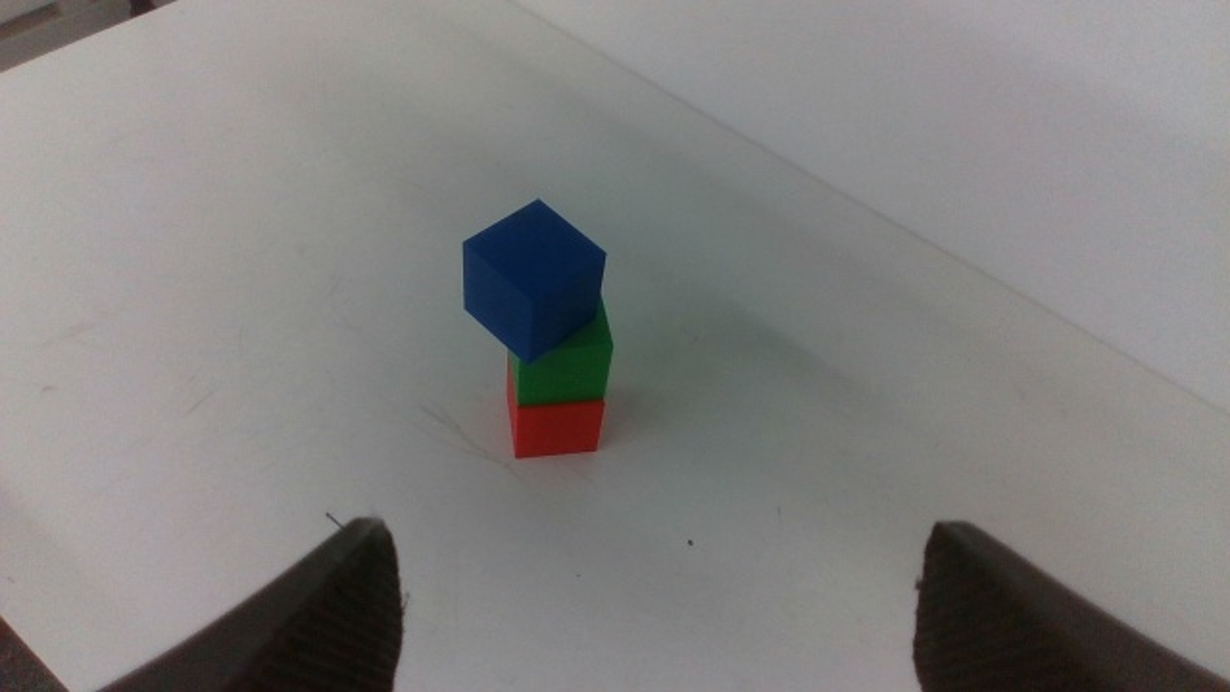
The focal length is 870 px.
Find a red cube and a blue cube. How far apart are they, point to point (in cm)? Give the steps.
Red cube: pixel (558, 423), depth ≈ 50.0 cm
Blue cube: pixel (535, 275), depth ≈ 41.8 cm
Gap in the image plane ≈ 7.9 cm
Depth gap = 50.0 - 41.8 = 8.2 cm
Distance = √(gap in the image plane² + depth gap²) = √(7.9² + 8.2²) = 11.4 cm
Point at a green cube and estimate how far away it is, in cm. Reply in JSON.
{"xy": [567, 362], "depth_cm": 46.3}
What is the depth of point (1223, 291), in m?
0.579
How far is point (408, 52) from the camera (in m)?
0.750
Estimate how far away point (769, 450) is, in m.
0.545
